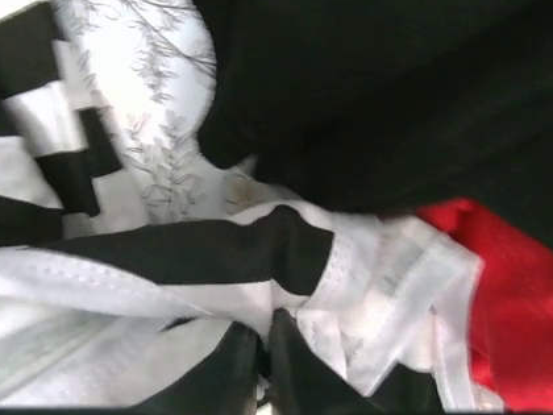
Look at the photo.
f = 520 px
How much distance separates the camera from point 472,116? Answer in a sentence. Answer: Point 472,116 is at a depth of 10.1 centimetres.
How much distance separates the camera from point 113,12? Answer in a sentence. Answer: Point 113,12 is at a depth of 14.8 centimetres.
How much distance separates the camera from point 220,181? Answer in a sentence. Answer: Point 220,181 is at a depth of 16.5 centimetres.
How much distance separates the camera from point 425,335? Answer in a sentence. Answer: Point 425,335 is at a depth of 16.2 centimetres.
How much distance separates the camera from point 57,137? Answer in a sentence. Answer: Point 57,137 is at a depth of 14.9 centimetres.
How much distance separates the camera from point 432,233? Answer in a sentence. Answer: Point 432,233 is at a depth of 15.6 centimetres.
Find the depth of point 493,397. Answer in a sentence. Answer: The estimated depth of point 493,397 from the camera is 18.8 centimetres.
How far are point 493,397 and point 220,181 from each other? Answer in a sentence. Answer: A string stretched from point 493,397 to point 220,181 would measure 12.9 centimetres.
